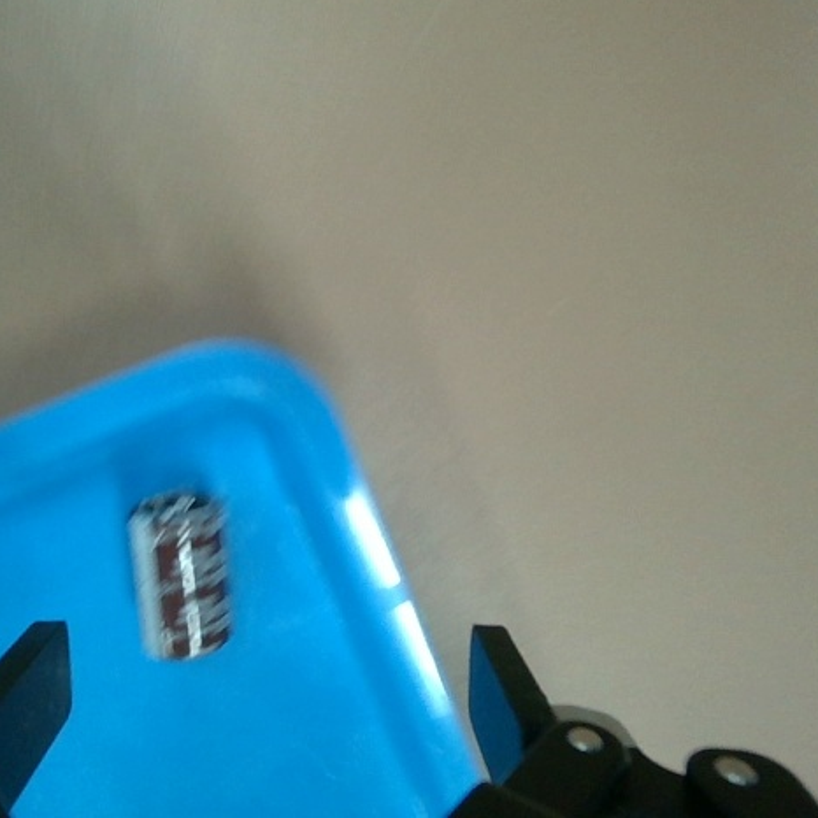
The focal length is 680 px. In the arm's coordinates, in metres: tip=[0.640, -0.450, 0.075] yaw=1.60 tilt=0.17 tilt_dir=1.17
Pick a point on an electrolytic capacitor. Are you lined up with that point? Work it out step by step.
Electrolytic capacitor: at (176, 529)
Where the gripper would land: (250, 551)
Offset right in the image ≈ -0.024 m
Offset up in the image ≈ 0.017 m
Image right, in the arm's axes = (cos(yaw), sin(yaw)) = (cos(1.60), sin(1.60)) = (-0.029, 1.000)
Image up, in the arm's axes = (-sin(yaw), cos(yaw)) = (-1.000, -0.029)
Move = offset right × image right + offset up × image up = -0.024 × (-0.029, 1.000) + 0.017 × (-1.000, -0.029) = (-0.016, -0.024) m
Goal = tip + move = (0.640, -0.450) + (-0.016, -0.024) = (0.624, -0.474) m
Length of the move = √((-0.016)² + (-0.024)²) = 0.029 m
Lined up (within 0.02 m)? 0.029 ≥ 0.02, so no
